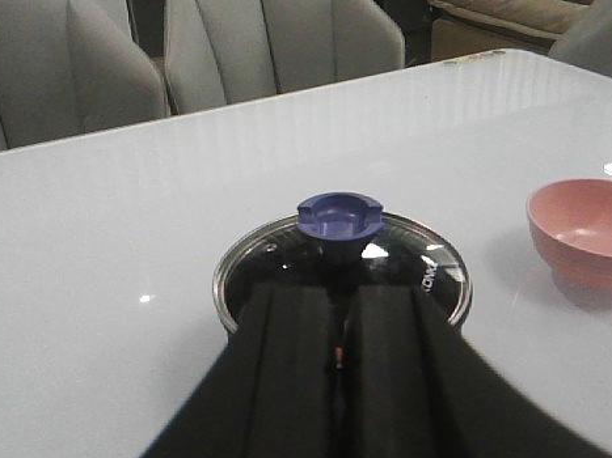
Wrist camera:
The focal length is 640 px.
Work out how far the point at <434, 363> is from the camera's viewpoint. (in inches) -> Roughly 3.6 in.
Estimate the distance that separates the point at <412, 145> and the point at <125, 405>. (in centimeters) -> Roughly 49.5 cm.
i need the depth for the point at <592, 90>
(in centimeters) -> Roughly 96.4 cm.
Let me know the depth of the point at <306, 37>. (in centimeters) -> Roughly 128.0 cm.
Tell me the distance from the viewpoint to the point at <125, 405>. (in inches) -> Roughly 18.7 in.
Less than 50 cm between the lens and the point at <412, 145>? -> No.
